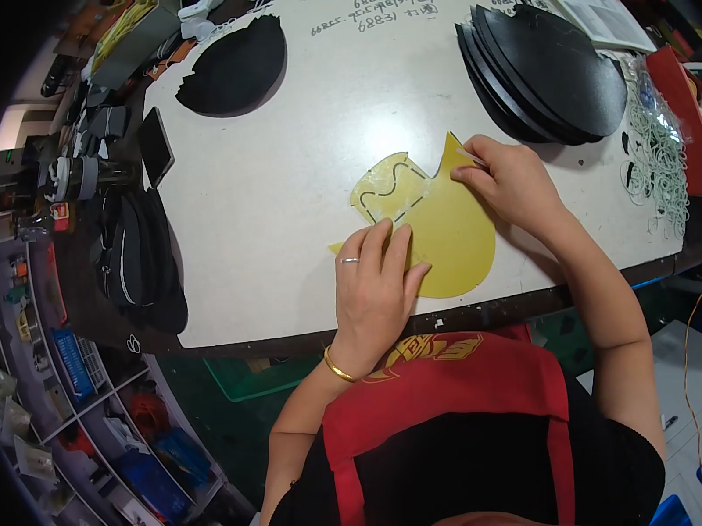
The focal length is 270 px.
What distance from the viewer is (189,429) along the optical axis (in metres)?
1.417

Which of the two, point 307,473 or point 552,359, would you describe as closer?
point 552,359

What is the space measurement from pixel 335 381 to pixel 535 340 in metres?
0.360

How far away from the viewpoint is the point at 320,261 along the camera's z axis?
339 mm

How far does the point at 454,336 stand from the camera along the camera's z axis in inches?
10.31

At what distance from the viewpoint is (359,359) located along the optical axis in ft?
0.900

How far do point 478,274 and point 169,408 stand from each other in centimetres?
208.3

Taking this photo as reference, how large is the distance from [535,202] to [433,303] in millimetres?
169

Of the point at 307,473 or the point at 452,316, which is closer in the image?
the point at 307,473

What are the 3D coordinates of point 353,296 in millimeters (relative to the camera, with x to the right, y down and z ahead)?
(2, 34, 267)

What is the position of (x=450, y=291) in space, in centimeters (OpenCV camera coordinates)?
(11.8, 3.3, 30.2)

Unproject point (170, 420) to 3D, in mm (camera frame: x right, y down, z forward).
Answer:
(-1350, 1086, 1370)

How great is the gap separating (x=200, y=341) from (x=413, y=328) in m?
0.366

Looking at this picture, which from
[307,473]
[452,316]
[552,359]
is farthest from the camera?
[452,316]

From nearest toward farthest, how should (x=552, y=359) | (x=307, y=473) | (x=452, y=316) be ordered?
(x=552, y=359) < (x=307, y=473) < (x=452, y=316)

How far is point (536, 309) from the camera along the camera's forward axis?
0.283 meters

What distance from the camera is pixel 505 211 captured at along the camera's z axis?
22.2 cm

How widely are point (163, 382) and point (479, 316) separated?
80.22 inches

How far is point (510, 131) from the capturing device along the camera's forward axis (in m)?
0.253

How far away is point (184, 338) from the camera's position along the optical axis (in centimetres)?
42.3

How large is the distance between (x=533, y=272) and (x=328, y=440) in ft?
0.966

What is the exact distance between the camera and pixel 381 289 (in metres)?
0.257
